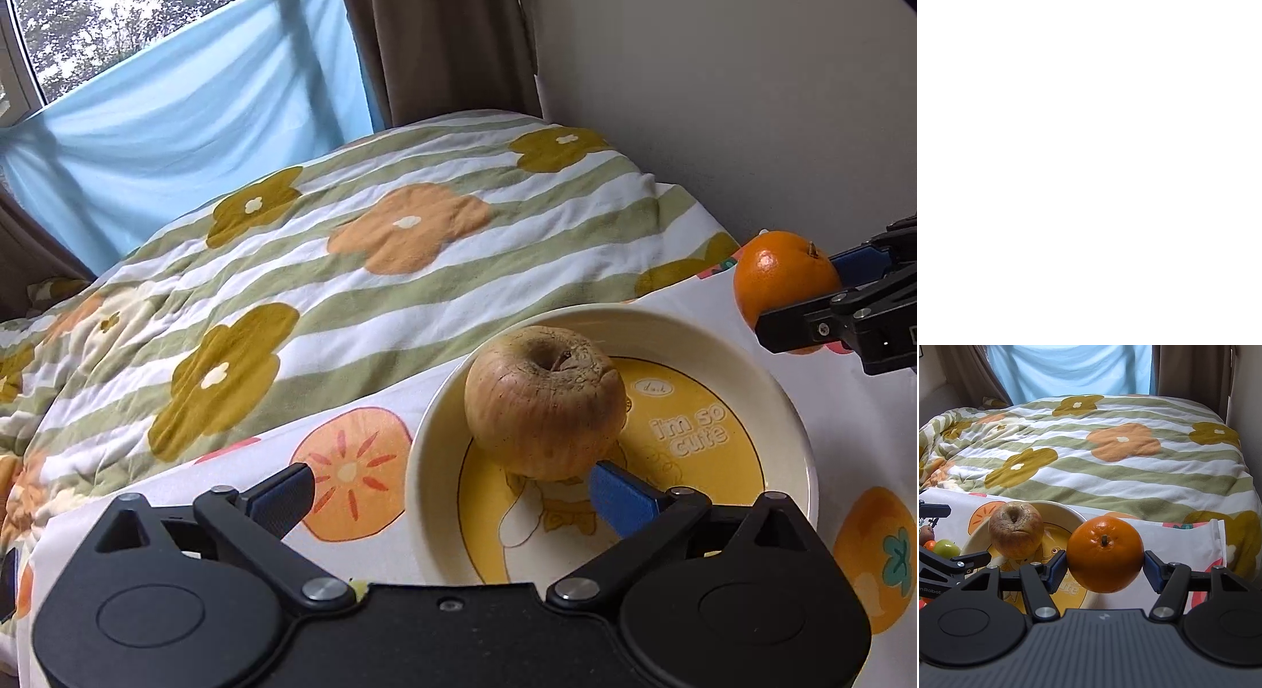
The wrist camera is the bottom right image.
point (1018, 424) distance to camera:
38.2 in
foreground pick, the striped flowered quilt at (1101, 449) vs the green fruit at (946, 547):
the green fruit
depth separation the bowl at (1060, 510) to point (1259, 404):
11.0 in
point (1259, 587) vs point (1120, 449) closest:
point (1259, 587)
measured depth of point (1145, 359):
39.7 in
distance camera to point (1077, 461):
26.0 in
